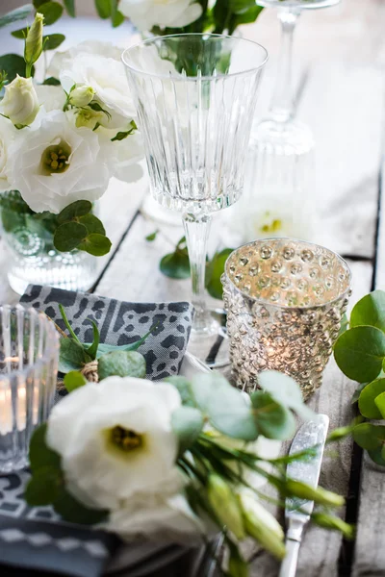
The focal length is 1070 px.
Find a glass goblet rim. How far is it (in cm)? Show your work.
Location: (192, 78)
Opposite edges: (121, 59), (268, 57)
Size in the image = √((268 − 121)² + (59 − 57)²) = 147 px
Actual size ≈ 8.8 cm
Distance from the camera = focal length × actual size / size in the image = 1070 × 8.8 / 147 = 64.1 cm
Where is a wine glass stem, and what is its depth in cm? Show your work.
Location: (197, 264)
Opposite edges: (195, 214), (201, 331)
Size in the image = √((201 − 195)² + (331 − 214)²) = 117 px
Actual size ≈ 7.9 cm
Distance from the camera = focal length × actual size / size in the image = 1070 × 7.9 / 117 = 72.2 cm
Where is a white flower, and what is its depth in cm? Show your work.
Location: (116, 440)
Opposite edges: (66, 481), (177, 392)
Size in the image = √((177 − 66)² + (481 − 392)²) = 142 px
Actual size ≈ 6.7 cm
Distance from the camera = focal length × actual size / size in the image = 1070 × 6.7 / 142 = 50.5 cm
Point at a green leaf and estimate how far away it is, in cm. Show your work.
Location: (224, 406)
Opposite edges: (195, 375), (255, 439)
Size in the image = √((255 − 195)² + (439 − 375)²) = 88 px
Actual size ≈ 4.3 cm
Distance from the camera = focal length × actual size / size in the image = 1070 × 4.3 / 88 = 52.3 cm
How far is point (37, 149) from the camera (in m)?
0.652
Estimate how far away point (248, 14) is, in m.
0.851
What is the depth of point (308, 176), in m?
0.942
